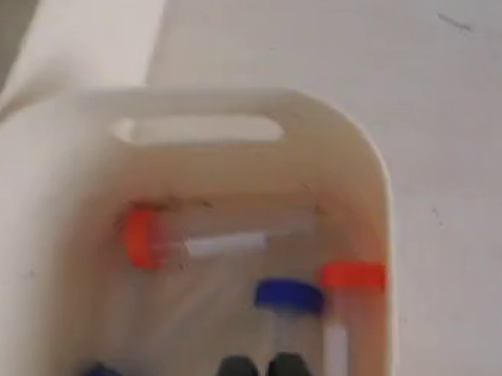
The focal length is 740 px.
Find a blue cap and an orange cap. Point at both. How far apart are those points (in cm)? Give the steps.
Blue cap: pixel (278, 295), depth ≈ 37.5 cm
Orange cap: pixel (140, 224), depth ≈ 40.3 cm
Offset in the image plane ≈ 8.2 cm
Depth offset = 40.3 - 37.5 = 2.8 cm
Distance = √(offset in the image plane² + depth offset²) = √(8.2² + 2.8²) = 8.7 cm
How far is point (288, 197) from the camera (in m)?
0.399
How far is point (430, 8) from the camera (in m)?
0.436
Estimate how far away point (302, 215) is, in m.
0.406
